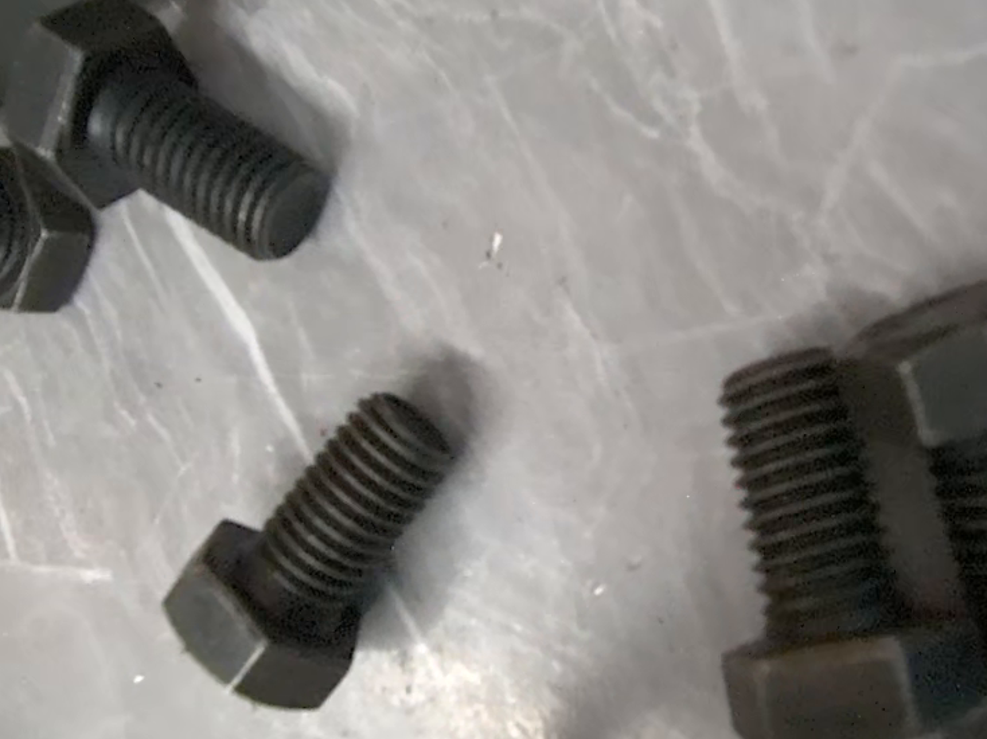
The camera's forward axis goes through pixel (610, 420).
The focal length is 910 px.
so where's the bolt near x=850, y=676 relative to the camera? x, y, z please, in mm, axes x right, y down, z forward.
(22, 21, 77)
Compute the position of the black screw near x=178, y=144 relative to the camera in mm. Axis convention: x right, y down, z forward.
(-50, -30, 109)
